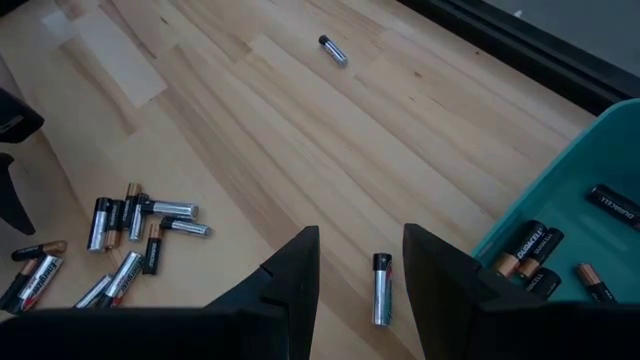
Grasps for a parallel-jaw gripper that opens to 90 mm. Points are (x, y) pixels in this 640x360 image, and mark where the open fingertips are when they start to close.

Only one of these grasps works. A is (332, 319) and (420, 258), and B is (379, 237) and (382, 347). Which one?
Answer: B

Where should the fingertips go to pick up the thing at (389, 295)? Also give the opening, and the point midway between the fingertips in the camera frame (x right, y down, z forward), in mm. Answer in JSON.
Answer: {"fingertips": [[369, 351], [393, 233]], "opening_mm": 85, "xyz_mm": [43, 78, 236]}

